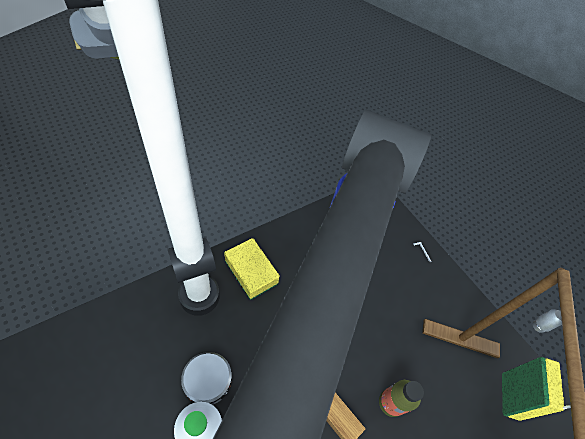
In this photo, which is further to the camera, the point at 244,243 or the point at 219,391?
the point at 244,243

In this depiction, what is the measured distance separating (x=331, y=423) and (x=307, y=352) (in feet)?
1.761

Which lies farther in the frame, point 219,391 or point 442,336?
point 442,336

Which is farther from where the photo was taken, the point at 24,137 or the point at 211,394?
the point at 24,137

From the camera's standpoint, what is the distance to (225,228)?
1.862 m

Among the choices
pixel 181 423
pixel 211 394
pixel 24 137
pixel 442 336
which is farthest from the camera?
pixel 24 137

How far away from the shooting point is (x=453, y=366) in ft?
2.499

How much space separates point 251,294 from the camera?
0.770 metres

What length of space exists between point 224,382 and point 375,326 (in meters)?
0.319

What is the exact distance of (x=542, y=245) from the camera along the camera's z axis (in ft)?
6.646

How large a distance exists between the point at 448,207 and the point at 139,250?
62.64 inches

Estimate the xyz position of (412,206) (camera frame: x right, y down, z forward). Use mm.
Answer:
(646, -70, 2073)

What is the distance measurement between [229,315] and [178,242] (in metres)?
0.252

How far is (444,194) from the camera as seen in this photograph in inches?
84.60

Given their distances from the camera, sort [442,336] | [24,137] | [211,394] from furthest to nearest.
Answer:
1. [24,137]
2. [442,336]
3. [211,394]

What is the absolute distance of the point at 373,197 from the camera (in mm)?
314

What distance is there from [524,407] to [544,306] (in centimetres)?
161.4

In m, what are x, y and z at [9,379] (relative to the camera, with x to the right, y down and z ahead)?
(-0.481, 0.272, 0.665)

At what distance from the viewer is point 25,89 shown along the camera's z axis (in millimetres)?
2227

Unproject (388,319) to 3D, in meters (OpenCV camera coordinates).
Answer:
(0.201, 0.209, 0.802)

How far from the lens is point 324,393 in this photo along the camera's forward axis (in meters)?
0.204

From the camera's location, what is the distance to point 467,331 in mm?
755

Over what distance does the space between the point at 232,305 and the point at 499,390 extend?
55.2 centimetres
